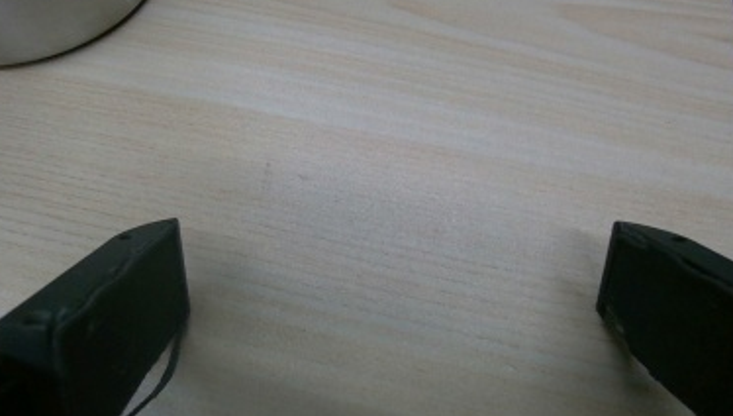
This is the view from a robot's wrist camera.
pixel (396, 393) camera distance (metres)	0.089
pixel (222, 350)/pixel (55, 79) closer to camera	pixel (222, 350)
Distance (the steel cup at (36, 16), pixel (396, 393)) (metres)	0.138
3D distance between pixel (459, 179) and pixel (55, 79) (metres)	0.123
